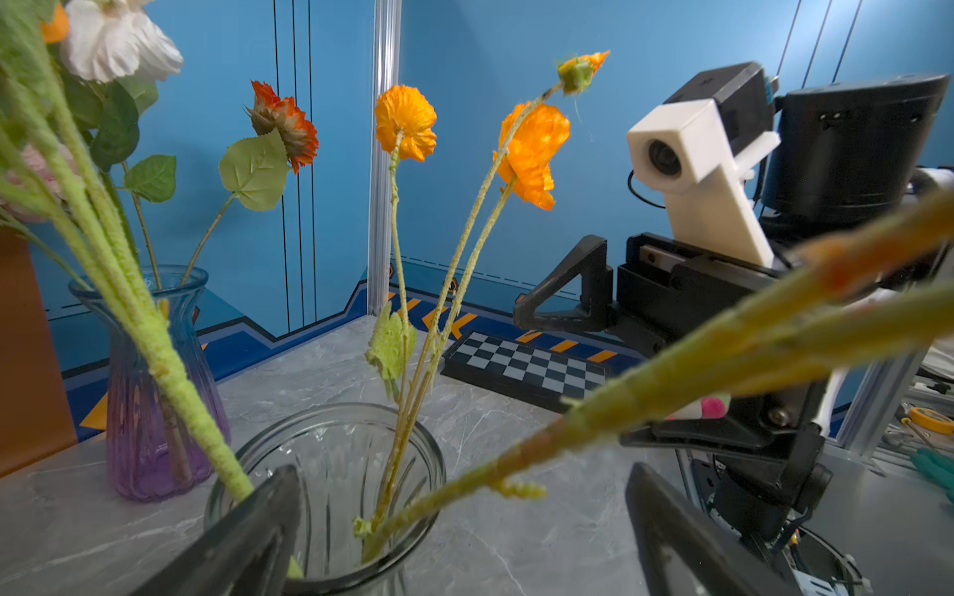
* **the purple-blue vase offset from the fingertips along pointing direction (cm):** 18
* **the purple-blue vase sideways correction (cm; count right as positive):** -32
